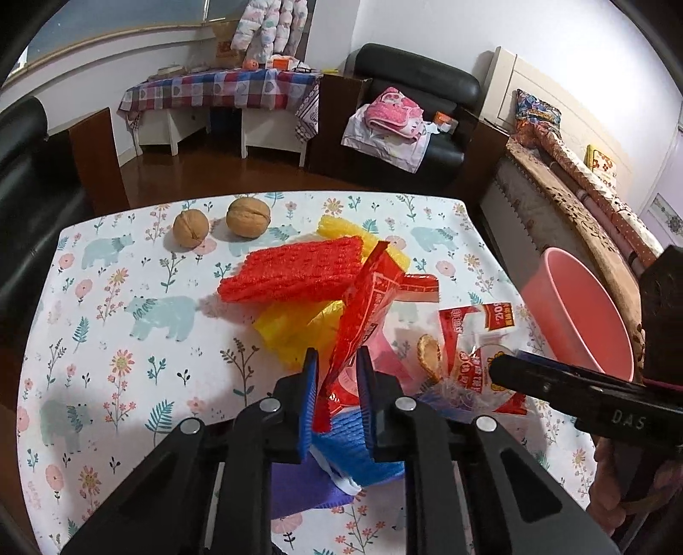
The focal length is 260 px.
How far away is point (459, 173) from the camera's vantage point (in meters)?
1.085

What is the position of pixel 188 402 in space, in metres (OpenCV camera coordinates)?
(-0.092, 0.069, 0.131)

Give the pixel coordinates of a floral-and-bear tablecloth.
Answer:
(107,299)

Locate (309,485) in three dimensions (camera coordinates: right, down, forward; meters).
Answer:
(-0.014, 0.089, 0.096)

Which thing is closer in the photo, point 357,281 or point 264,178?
point 357,281

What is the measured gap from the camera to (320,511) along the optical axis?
0.107 metres

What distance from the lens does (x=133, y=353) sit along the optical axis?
13.8cm

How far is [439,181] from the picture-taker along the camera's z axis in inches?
45.02

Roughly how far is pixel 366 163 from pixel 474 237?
1.042 metres

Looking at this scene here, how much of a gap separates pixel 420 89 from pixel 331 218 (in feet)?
5.176

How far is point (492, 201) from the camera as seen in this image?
1091 millimetres

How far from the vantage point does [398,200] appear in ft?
0.955

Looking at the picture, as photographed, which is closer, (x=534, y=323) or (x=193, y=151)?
(x=534, y=323)

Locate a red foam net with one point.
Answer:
(294,273)

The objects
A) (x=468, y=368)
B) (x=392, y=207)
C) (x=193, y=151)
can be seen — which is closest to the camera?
(x=468, y=368)

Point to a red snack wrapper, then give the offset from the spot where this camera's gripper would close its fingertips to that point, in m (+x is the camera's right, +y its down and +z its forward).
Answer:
(367, 307), offset (0.012, -0.027, -0.023)

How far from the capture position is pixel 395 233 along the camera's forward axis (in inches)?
10.51

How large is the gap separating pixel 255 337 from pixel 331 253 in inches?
2.97

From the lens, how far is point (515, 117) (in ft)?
3.824

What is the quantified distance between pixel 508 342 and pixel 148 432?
236 mm
